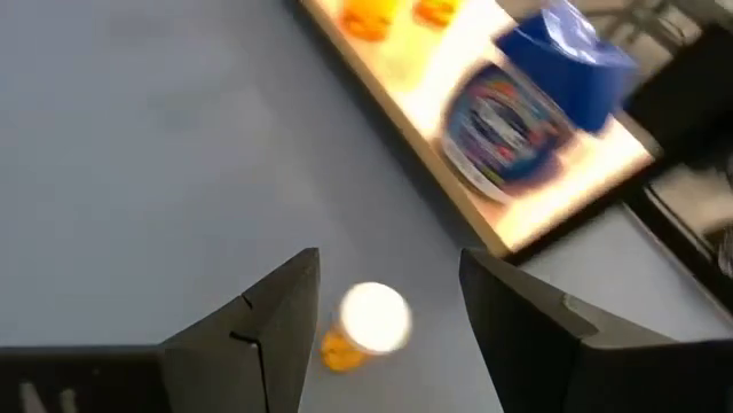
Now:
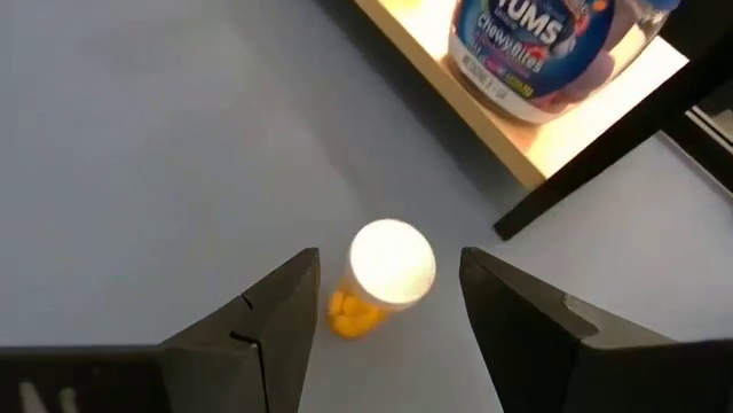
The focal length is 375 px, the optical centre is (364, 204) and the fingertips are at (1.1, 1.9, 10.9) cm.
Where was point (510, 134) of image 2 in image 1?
[482, 210]
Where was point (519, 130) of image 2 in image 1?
[490, 207]
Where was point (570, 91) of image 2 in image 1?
[530, 183]
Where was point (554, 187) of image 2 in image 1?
[514, 259]
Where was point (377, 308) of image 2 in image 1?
[363, 351]
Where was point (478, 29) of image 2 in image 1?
[462, 127]
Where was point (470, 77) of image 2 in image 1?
[452, 161]
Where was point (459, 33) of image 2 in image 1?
[447, 127]
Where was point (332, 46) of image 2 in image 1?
[342, 116]
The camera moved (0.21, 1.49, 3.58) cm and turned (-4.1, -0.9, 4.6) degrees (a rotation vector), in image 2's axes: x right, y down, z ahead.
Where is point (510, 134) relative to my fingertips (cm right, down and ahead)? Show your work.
In image 1: (482, 210)
Lens distortion: small
Without the rotation = (482, 210) rotated by (4.1, 0.9, -4.6) degrees = (488, 173)
Disparity in y = 173 − 134 = 39 px
Pixels from centre = 173 − 204 = -31 px
Depth = (focal length × move down − pixels from centre × move ahead) / disparity = (375 × 1.49 − (-31) × 3.58) / 39 = (558.75 − (-110.98)) / 39 = 669.73 / 39 = 17.2 cm
Right of the camera = (x − centre x) × depth / focal length = (510 − 364) × 17.2 / 375 = 6.7 cm
Down from the camera = (y − centre y) × depth / focal length = (134 − 204) × 17.2 / 375 = -3.2 cm
From the fingertips = (right, down, depth) − fingertips = (6.7, -3.2, 17.2) − (1.1, 1.9, 10.9) = (5.6, -5.1, 6.3) cm
Is that point where the fingertips would close? no
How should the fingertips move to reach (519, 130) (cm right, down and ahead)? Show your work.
In image 1: (490, 207)
Lens distortion: small
Without the rotation = (490, 207) rotated by (4.1, 0.9, -4.6) degrees = (496, 170)
Disparity in y = 170 − 130 = 40 px
Pixels from centre = 170 − 204 = -34 px
Depth = (focal length × move down − pixels from centre × move ahead) / disparity = (375 × 1.49 − (-34) × 3.58) / 40 = (558.75 − (-121.72)) / 40 = 680.47 / 40 = 17.0 cm
Right of the camera = (x − centre x) × depth / focal length = (519 − 364) × 17.0 / 375 = 7.0 cm
Down from the camera = (y − centre y) × depth / focal length = (130 − 204) × 17.0 / 375 = -3.4 cm
From the fingertips = (right, down, depth) − fingertips = (7.0, -3.4, 17.0) − (1.1, 1.9, 10.9) = (5.9, -5.3, 6.1) cm
Is that point where the fingertips would close? no
